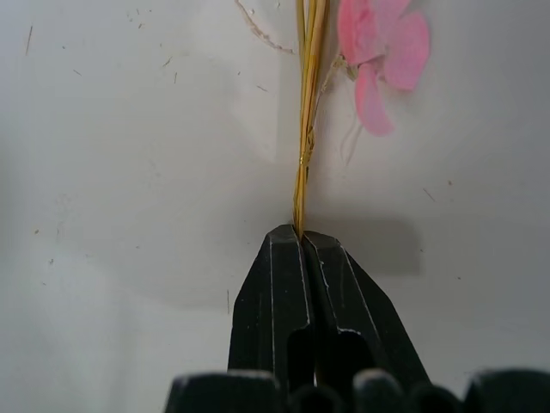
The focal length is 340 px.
Say the depth of pixel [305, 17]. Use inches. No need to be exact.
Answer:
4
What's the length of the vector from pixel [305, 17] to pixel [282, 286] in inches? No need to be exact.
Answer:
3
Depth estimate for pixel [282, 286], please. Use inches. No need to be exact.
Answer:
3
Distance of pixel [107, 305] relative to pixel [264, 188] in inches? No need to be exact.
Answer:
3
Pixel [236, 206] is how far from the camera in inches? No need to be exact.
Answer:
4
what depth is pixel [264, 188] at
Use inches. No need to be exact.
Answer:
4
